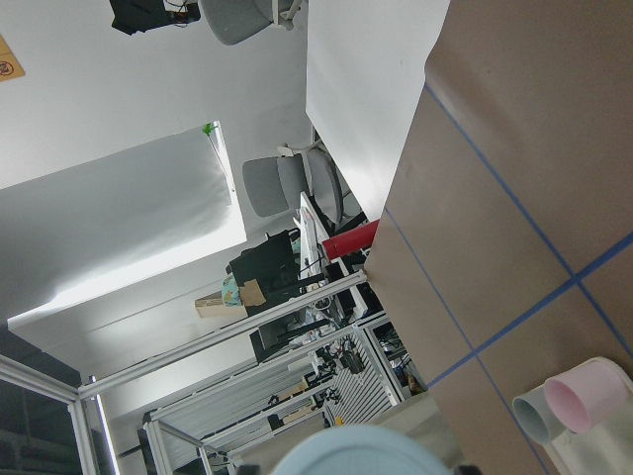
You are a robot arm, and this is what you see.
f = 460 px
<question>Between point (x=383, y=144) and point (x=450, y=178), which is nearer the lens?</question>
<answer>point (x=450, y=178)</answer>
<question>So how far is point (x=450, y=178) from point (x=383, y=144) in cm? Round it. Number only.</question>
<answer>46</answer>
<question>Which lies at the greater depth: point (x=378, y=90) or point (x=473, y=76)?</question>
<answer>point (x=378, y=90)</answer>
<question>Point (x=477, y=331) closer than point (x=108, y=383)? Write 1 for yes and 0 for no.</question>
<answer>1</answer>
